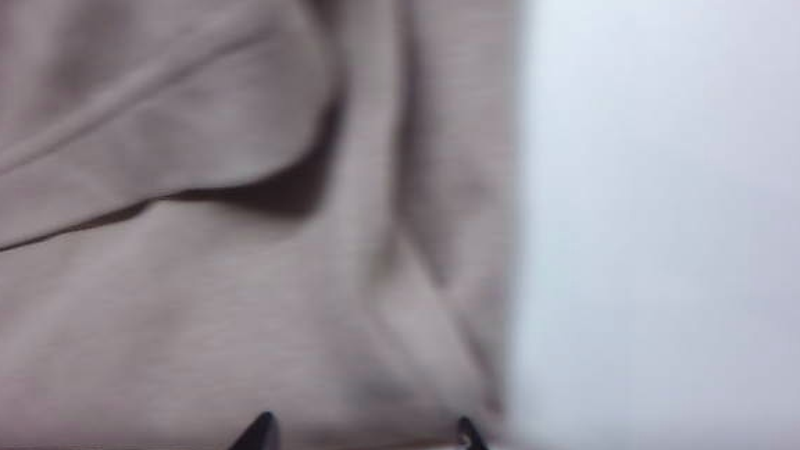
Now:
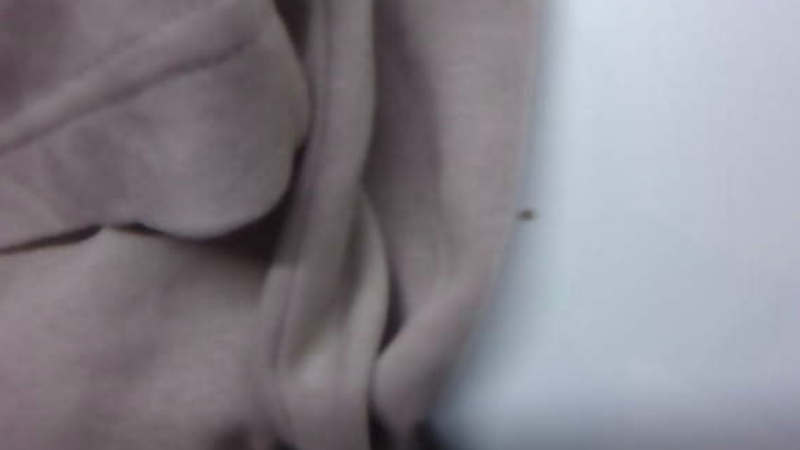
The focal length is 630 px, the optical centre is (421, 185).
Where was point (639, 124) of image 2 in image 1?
[600, 90]
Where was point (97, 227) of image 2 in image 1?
[149, 200]
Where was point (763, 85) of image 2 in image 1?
[699, 51]
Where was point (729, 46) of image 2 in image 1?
[671, 20]
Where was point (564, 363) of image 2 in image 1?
[544, 297]
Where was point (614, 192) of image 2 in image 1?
[581, 149]
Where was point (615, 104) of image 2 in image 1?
[580, 75]
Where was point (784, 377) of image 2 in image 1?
[726, 297]
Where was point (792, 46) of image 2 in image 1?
[722, 17]
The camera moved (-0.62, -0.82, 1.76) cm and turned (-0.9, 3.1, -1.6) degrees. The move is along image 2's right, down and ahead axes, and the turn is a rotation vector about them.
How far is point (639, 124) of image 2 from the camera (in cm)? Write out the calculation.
Same point in image 1: (600, 90)
Lens distortion: small
Without the rotation = (600, 90) rotated by (0.9, -3.1, 1.6) degrees = (567, 86)
Disparity in x = 567 - 639 = -72 px
Pixels from centre = 567 - 421 = 146 px
Depth = (focal length * move right - pixels from centre * move ahead) / disparity = (630 * (-0.62) - 146 * 1.76) / (-72) = (-390.6 - 256.96) / (-72) = -647.56 / (-72) = 9.0 cm
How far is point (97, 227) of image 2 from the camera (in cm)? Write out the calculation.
Same point in image 1: (149, 200)
Lens distortion: small
Without the rotation = (149, 200) rotated by (0.9, -3.1, 1.6) degrees = (107, 182)
Disparity in y = 182 - 227 = -45 px
Pixels from centre = 182 - 185 = -3 px
Depth = (focal length * move down - pixels from centre * move ahead) / disparity = (630 * (-0.82) - (-3) * 1.76) / (-45) = (-516.6 - (-5.28)) / (-45) = -511.32 / (-45) = 11.4 cm
